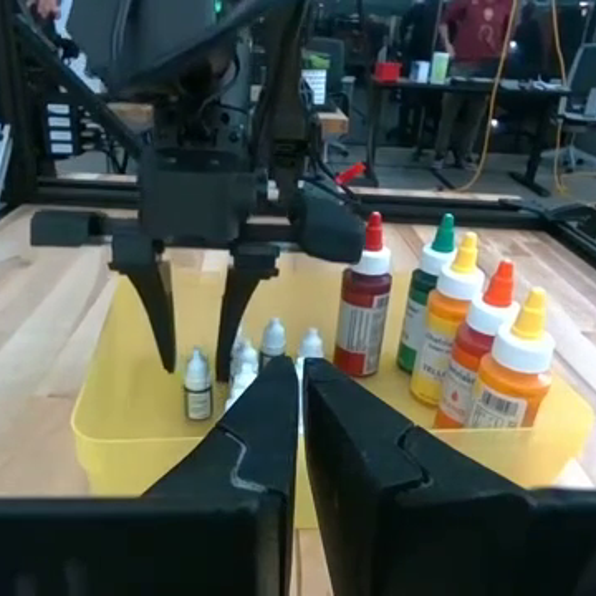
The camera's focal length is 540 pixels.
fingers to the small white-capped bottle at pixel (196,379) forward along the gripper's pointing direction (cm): 20.2
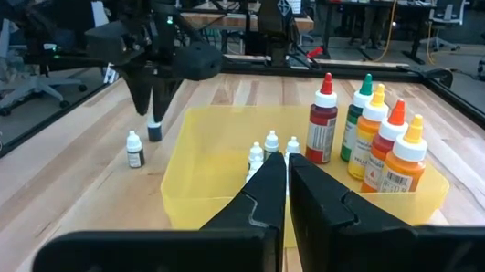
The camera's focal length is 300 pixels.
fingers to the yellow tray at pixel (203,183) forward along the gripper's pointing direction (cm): 21.1
